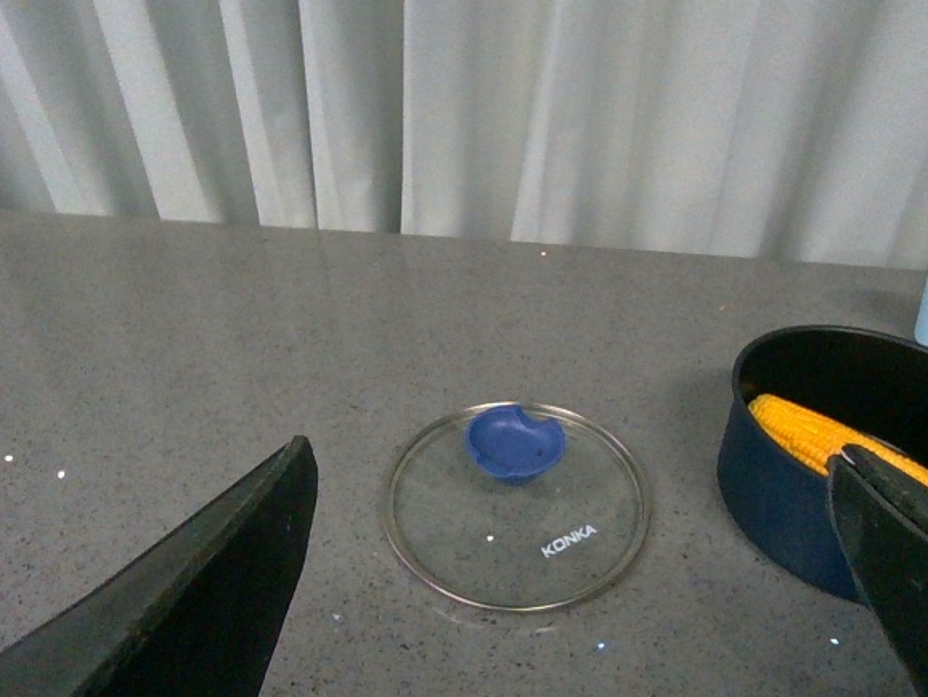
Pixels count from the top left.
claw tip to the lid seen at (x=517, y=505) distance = 318 millimetres
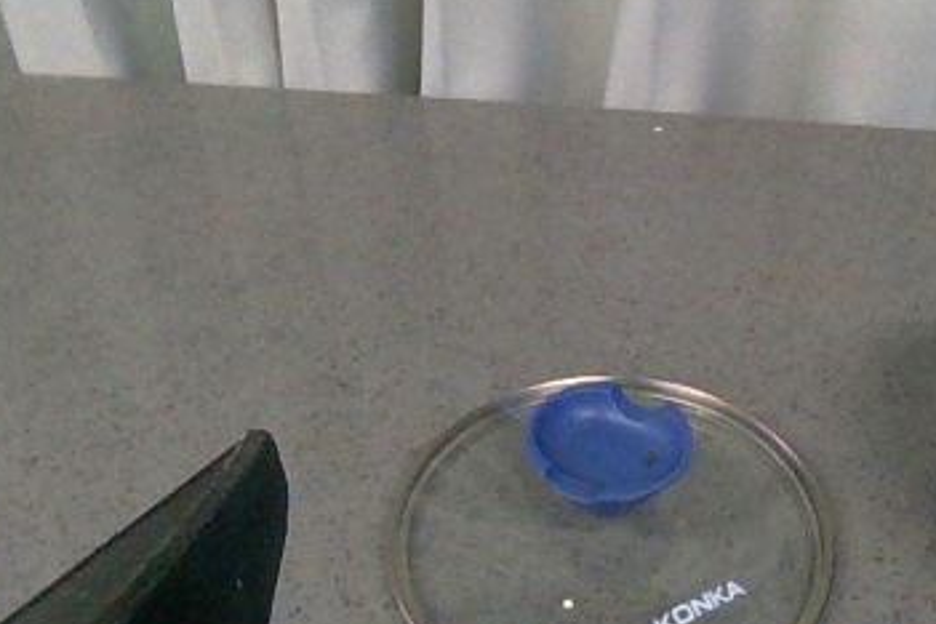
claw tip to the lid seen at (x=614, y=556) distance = 313 millimetres
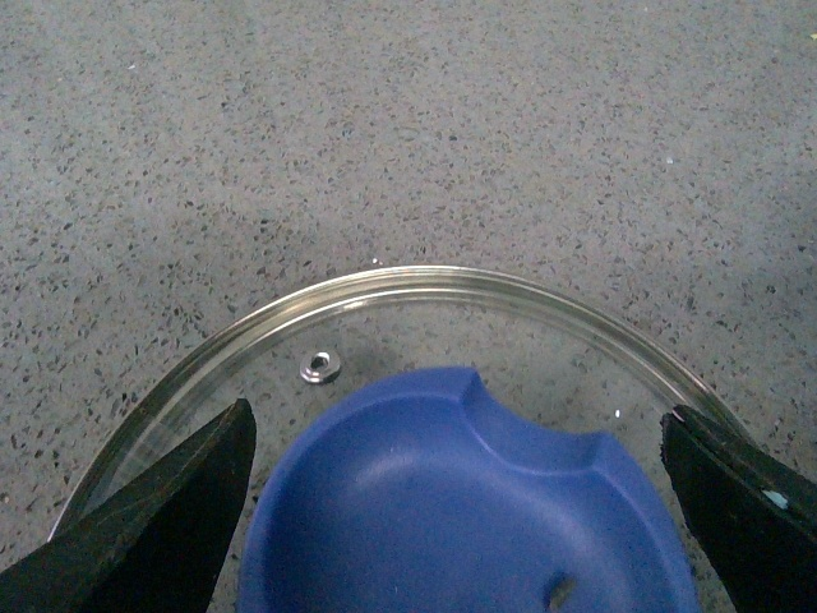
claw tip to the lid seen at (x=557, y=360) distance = 51 millimetres
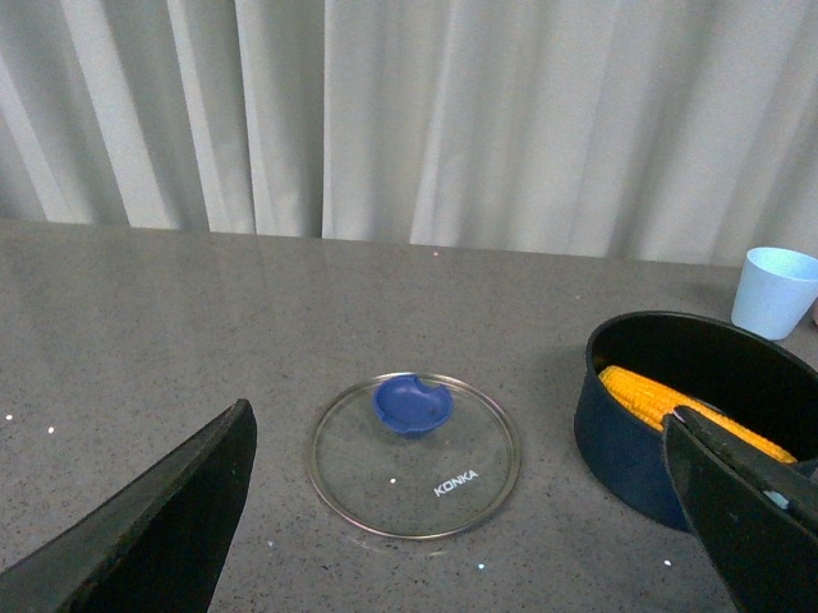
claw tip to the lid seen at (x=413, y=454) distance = 318 millimetres
